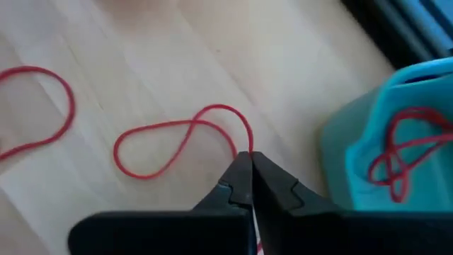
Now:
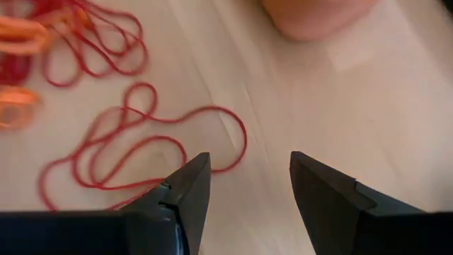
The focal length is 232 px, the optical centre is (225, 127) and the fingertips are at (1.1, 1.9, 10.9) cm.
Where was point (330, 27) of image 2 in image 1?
out of view
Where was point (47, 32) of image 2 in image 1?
out of view
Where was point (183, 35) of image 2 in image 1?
out of view
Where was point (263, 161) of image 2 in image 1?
[100, 120]
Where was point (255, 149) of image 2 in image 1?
[87, 107]
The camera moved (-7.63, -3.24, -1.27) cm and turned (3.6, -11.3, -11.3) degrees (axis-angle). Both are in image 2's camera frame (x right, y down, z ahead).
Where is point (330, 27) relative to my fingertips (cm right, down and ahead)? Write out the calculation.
In image 1: out of view, so can't triangulate
Depth ~ 15.9 cm
Right of the camera = (x - centre x) * depth / focal length = (330 - 225) * 15.9 / 232 = 7.2 cm
Down from the camera = (y - centre y) * depth / focal length = (27 - 127) * 15.9 / 232 = -6.9 cm
Offset = (right, down, depth) - fingertips = (7.2, -6.9, 15.9) - (1.1, 1.9, 10.9) = (6.1, -8.8, 5.0) cm
Between the fingers? no
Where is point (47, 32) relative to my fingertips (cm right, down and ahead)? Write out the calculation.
In image 1: out of view, so can't triangulate
Depth ~ 17.4 cm
Right of the camera ~ -13.6 cm
Down from the camera ~ -7.2 cm
Offset = (right, down, depth) - fingertips = (-13.6, -7.2, 17.4) - (1.1, 1.9, 10.9) = (-14.7, -9.1, 6.5) cm
Between the fingers? no
